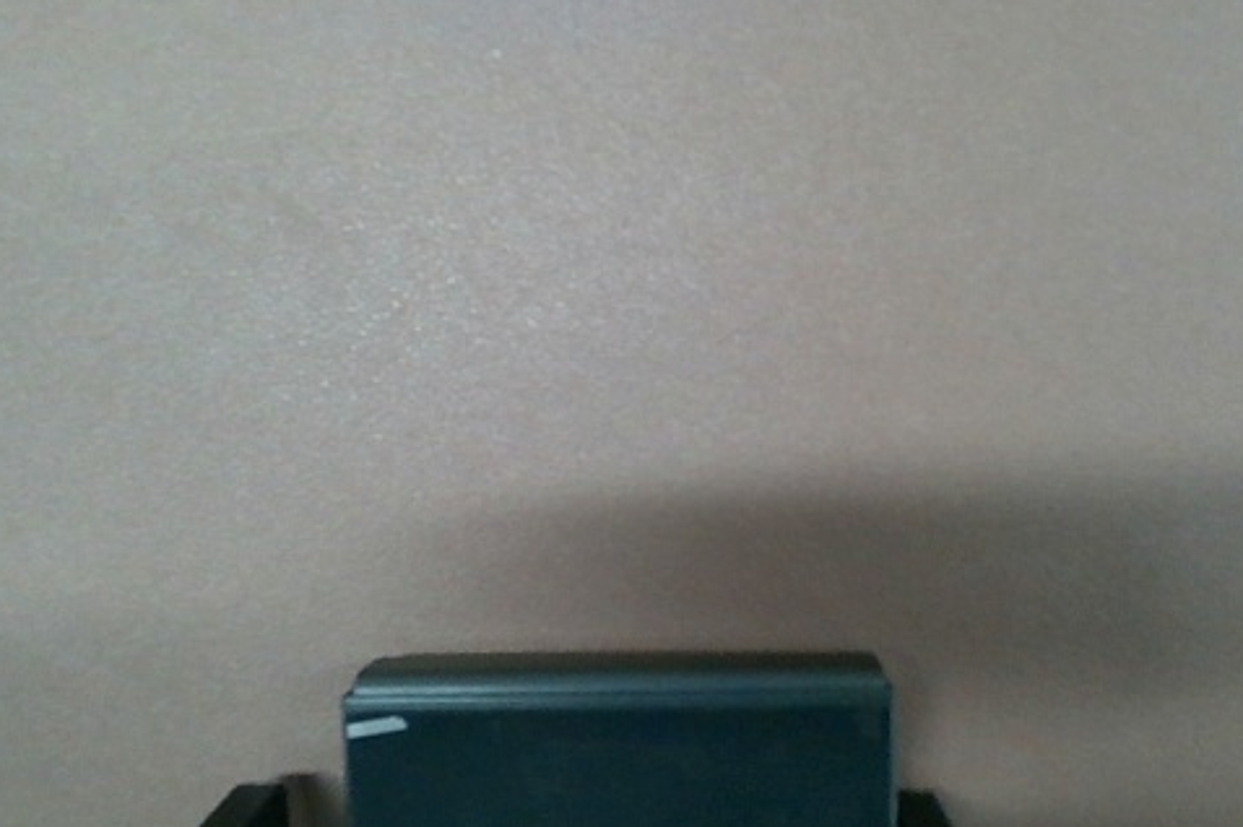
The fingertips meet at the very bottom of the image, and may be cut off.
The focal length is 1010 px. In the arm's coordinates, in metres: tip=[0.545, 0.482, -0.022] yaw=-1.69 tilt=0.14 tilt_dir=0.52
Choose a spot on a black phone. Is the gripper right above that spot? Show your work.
Black phone: at (614, 784)
Going straight down, the gripper lands at: (592, 815)
Gap right in the picture ≈ 0.008 m
Gap up in the picture ≈ 0.017 m
Picture right, in the arm's axes = (cos(yaw), sin(yaw)) = (cos(-1.69), sin(-1.69)) = (-0.119, -0.993)
Picture up, in the arm's axes = (-sin(yaw), cos(yaw)) = (0.993, -0.119)
Move = gap right × picture right + gap up × picture up = 0.008 × (-0.119, -0.993) + 0.017 × (0.993, -0.119) = (0.016, -0.010) m
Target = tip + move = (0.545, 0.482) + (0.016, -0.010) = (0.561, 0.472) m
Distance to move = √(0.016² + (-0.010)²) = 0.019 m
Lined up (within 0.02 m)? 0.019 < 0.02, so yes
